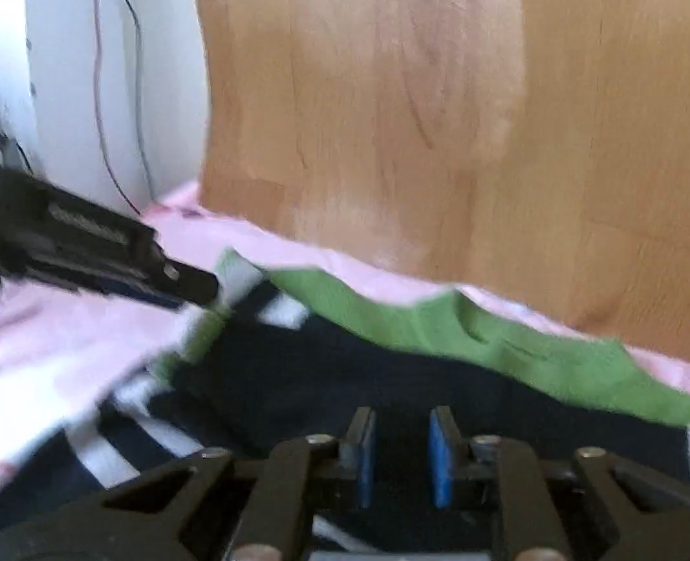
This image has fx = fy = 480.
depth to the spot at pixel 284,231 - 48.5 cm
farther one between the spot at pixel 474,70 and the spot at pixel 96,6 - the spot at pixel 96,6
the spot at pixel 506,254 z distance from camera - 34.5 cm
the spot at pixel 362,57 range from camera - 36.4 cm
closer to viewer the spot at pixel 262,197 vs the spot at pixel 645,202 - the spot at pixel 645,202
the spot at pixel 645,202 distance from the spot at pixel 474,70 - 14.8 cm
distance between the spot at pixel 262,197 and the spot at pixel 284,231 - 4.5 cm
